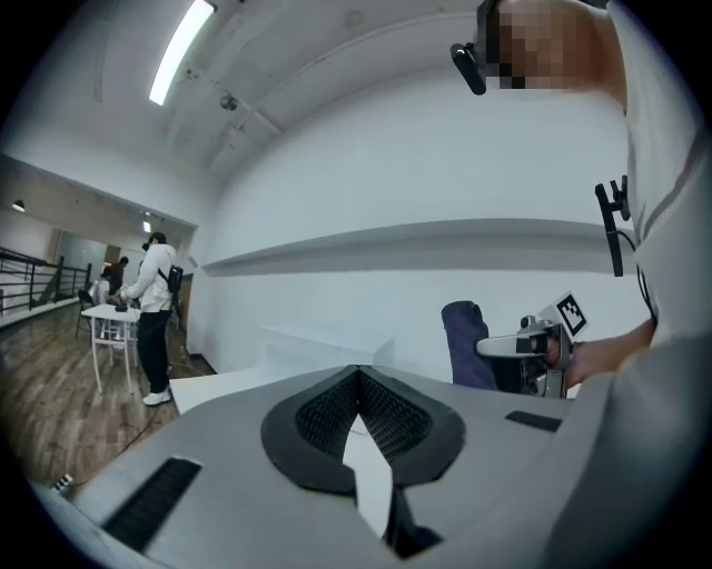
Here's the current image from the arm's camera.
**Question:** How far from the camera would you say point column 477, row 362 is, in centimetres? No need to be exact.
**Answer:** Approximately 18 cm

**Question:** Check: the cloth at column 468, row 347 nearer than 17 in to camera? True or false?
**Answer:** True

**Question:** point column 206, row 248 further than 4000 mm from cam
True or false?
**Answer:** False

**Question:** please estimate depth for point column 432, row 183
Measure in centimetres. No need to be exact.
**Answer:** Approximately 64 cm

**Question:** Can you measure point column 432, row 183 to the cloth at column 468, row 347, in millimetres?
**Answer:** Approximately 715 mm

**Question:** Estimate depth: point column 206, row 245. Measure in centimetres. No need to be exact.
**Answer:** Approximately 217 cm

